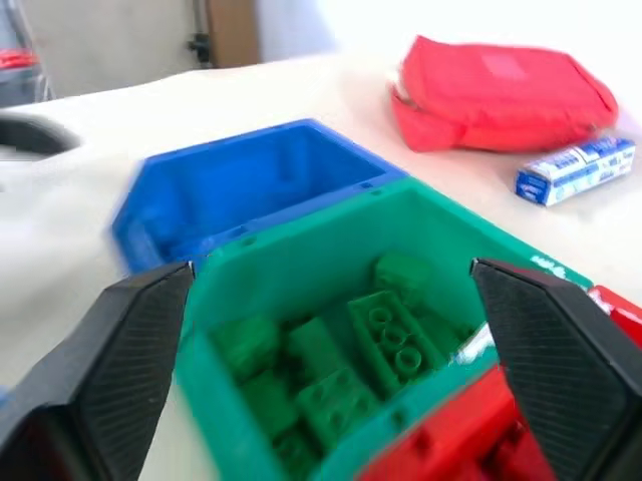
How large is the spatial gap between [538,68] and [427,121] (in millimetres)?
181

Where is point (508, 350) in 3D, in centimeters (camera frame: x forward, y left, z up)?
(8.5, -4.1, -2.4)

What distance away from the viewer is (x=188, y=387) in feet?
0.56

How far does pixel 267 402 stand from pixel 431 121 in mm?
363

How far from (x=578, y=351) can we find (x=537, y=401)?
0.054ft

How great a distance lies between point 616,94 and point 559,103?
0.14 metres

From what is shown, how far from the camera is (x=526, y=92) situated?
1.469ft

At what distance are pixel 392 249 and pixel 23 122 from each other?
0.24m

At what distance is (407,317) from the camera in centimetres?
23.0

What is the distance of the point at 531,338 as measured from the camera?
76 mm

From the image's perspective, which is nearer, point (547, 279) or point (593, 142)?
point (547, 279)

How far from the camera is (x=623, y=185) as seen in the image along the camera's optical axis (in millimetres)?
403

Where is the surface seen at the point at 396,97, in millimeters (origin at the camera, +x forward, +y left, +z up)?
(514, -104, 184)

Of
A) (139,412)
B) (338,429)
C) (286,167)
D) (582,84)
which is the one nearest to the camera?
(139,412)

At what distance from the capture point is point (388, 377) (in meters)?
0.20

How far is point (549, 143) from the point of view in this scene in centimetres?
44.6

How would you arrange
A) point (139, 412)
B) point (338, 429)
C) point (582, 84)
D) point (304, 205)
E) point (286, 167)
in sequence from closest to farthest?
point (139, 412)
point (338, 429)
point (304, 205)
point (286, 167)
point (582, 84)

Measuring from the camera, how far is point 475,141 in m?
0.44

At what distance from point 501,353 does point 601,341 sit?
0.03m

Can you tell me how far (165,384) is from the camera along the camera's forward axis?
3.13 inches

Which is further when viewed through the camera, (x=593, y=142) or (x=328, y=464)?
(x=593, y=142)

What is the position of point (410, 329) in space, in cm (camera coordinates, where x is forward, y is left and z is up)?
(22.3, -5.3, -5.1)
